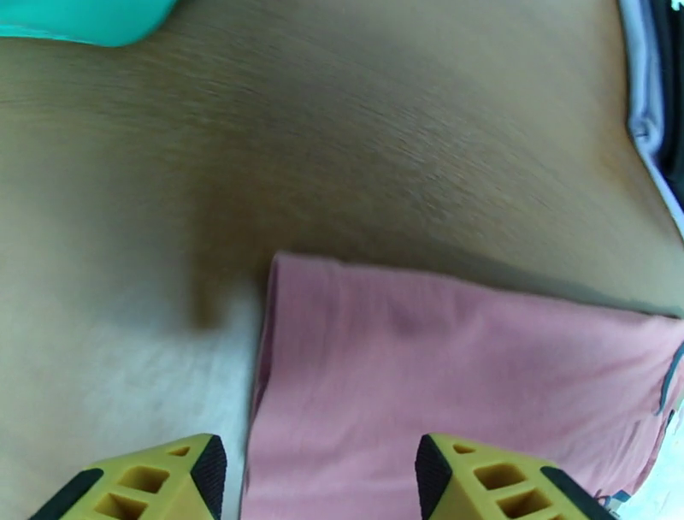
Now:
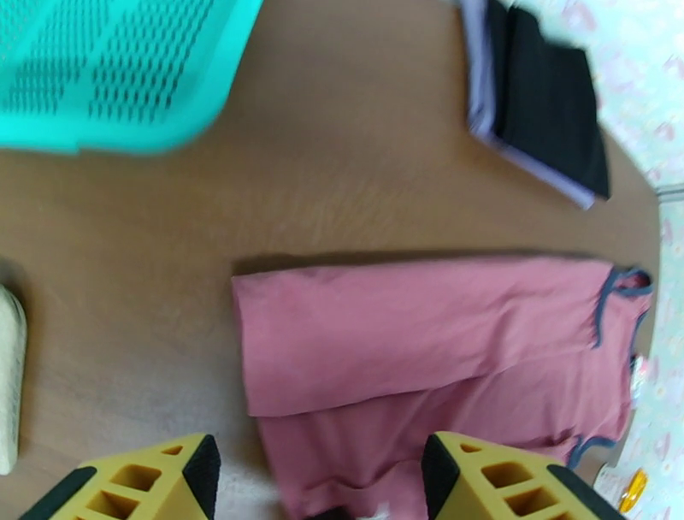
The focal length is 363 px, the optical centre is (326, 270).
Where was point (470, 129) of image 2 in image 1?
[634, 136]
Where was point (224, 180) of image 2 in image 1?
[260, 154]
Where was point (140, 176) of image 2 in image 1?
[93, 134]
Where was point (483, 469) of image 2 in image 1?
on the gripper
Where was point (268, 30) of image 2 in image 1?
out of view
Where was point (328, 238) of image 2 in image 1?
[441, 288]
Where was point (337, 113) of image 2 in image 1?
[483, 62]
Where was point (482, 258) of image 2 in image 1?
[606, 320]
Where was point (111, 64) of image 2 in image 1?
out of view
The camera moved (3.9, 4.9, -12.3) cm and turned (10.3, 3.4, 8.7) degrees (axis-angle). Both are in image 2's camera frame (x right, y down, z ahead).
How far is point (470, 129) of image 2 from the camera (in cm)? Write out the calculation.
Match in image 1: (634, 136)
Lens distortion: too large to triangulate
Estimated depth ≈ 30.3 cm
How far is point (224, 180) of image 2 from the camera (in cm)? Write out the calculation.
Match in image 1: (260, 154)
Lens distortion: small
Corrected for the turn = (260, 154) rotated by (-10.3, -3.4, -8.7) degrees = (229, 234)
Disparity in y = 234 − 180 = 54 px
Pixels from centre = 234 − 270 = -36 px
Depth = (focal length × move down − pixels from centre × move ahead) ÷ disparity = (363 × 4.9 − (-36) × (-12.3)) ÷ 54 = (1778.7 − 442.8) ÷ 54 = 1335.9 ÷ 54 = 24.7 cm
